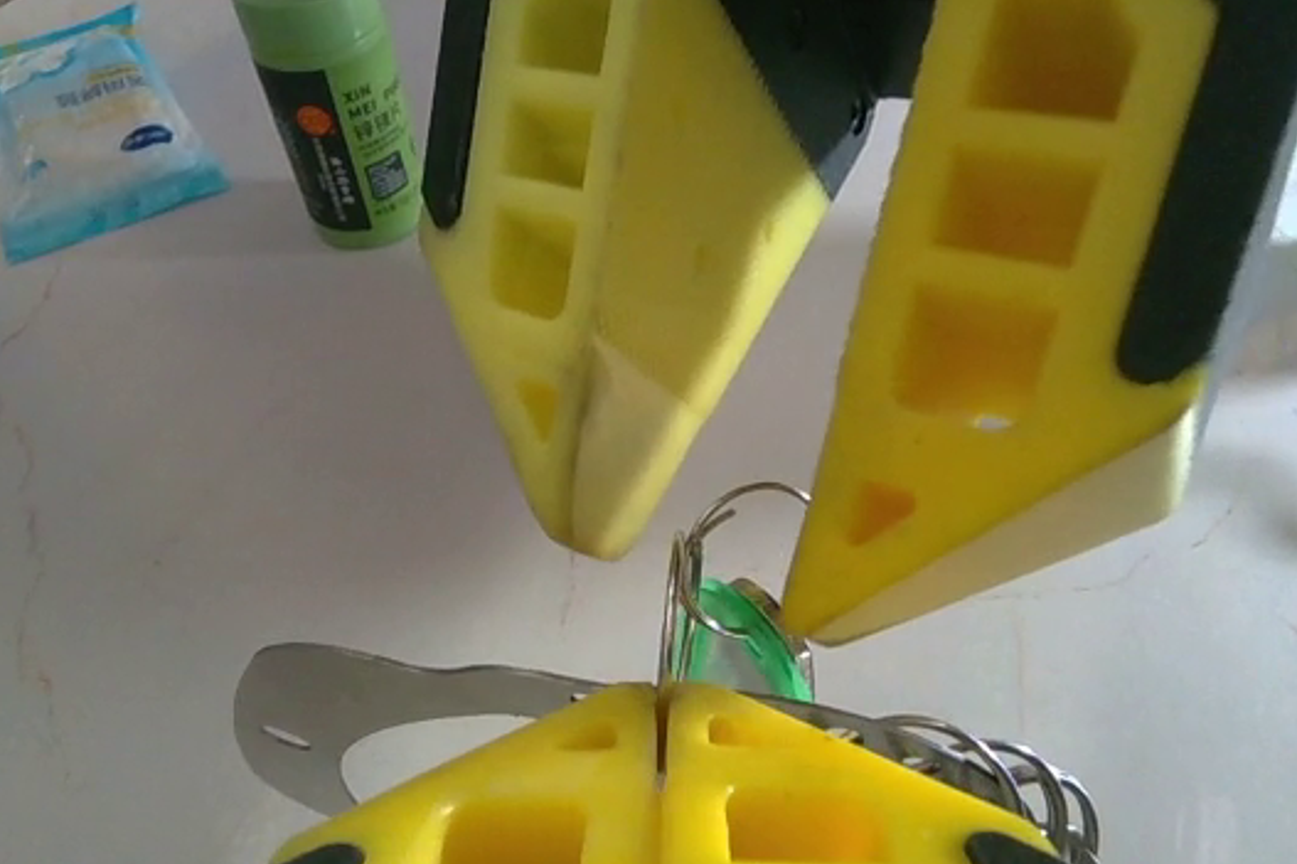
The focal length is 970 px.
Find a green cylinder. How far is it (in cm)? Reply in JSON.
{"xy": [311, 16], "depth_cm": 32.9}
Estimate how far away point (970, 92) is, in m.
0.073
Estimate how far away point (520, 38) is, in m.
0.096
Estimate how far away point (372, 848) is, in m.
0.065
